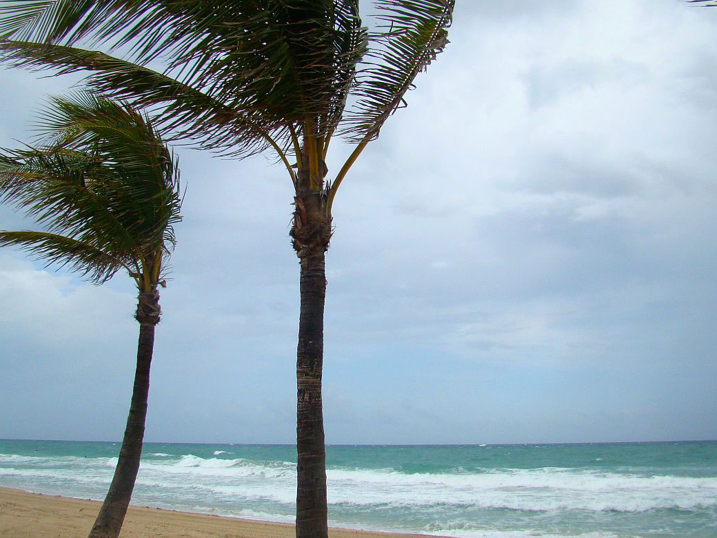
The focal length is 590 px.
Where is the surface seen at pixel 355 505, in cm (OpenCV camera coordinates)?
(-9, 728, 1851)

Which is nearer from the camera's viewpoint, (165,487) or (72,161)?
(72,161)

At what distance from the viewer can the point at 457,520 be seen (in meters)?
15.2

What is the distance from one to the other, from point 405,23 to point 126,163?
384 centimetres

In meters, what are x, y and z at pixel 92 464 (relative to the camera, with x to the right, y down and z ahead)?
(-17.18, 12.58, 38.90)

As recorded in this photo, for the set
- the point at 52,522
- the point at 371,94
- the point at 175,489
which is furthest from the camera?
the point at 175,489

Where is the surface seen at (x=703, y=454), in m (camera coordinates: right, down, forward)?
(27.08, 14.54, 46.64)

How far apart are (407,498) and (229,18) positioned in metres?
19.4

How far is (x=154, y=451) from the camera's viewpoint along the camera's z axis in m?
70.6

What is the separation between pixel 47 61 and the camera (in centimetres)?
431

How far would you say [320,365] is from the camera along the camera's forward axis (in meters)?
4.30

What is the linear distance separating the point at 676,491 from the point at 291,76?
71.9ft

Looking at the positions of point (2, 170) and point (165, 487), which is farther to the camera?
point (165, 487)

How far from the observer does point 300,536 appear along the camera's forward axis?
13.2 feet

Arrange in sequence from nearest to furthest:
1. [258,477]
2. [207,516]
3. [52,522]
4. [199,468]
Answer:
[52,522]
[207,516]
[258,477]
[199,468]

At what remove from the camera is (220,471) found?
33165 millimetres

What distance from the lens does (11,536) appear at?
31.8ft

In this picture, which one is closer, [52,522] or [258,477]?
[52,522]

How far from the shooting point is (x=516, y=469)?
37.2 meters

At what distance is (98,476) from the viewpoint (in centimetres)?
2920

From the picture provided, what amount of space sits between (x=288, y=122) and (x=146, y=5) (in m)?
1.26

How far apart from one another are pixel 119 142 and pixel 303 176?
10.2 ft

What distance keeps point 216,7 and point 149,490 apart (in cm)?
2369
